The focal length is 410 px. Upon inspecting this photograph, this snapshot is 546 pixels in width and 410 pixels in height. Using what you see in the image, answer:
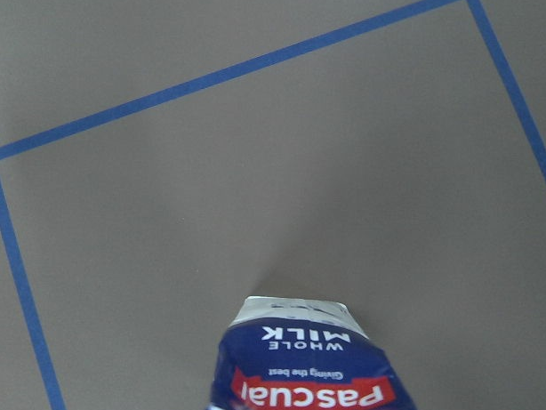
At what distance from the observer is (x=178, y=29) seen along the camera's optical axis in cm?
32.6

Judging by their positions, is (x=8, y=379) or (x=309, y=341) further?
(x=8, y=379)

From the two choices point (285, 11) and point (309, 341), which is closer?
point (309, 341)

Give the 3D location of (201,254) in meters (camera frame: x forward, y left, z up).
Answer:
(0.308, 0.053, -0.037)

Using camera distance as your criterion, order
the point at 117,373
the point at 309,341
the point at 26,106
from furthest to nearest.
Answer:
the point at 26,106 → the point at 117,373 → the point at 309,341

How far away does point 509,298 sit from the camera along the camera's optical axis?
0.299 metres

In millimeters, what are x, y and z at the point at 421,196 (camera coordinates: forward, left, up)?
(308, -110, 6)

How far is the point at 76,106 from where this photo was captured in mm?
322

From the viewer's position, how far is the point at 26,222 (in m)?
0.313

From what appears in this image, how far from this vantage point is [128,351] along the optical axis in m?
0.302

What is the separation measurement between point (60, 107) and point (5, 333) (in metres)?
0.176

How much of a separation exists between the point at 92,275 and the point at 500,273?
0.300 metres

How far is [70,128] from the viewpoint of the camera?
32.0cm

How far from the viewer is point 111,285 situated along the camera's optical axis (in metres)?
0.307

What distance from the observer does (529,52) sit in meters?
0.316

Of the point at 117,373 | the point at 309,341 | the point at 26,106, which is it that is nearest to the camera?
the point at 309,341

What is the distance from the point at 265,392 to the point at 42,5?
0.342 metres

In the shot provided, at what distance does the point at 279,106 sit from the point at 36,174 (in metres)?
0.194

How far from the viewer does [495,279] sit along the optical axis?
30.1 cm

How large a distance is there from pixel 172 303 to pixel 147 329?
2.6cm

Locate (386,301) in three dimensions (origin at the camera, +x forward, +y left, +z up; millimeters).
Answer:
(301, -82, -70)

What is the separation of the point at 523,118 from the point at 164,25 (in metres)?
0.285

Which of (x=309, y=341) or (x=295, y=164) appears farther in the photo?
(x=295, y=164)
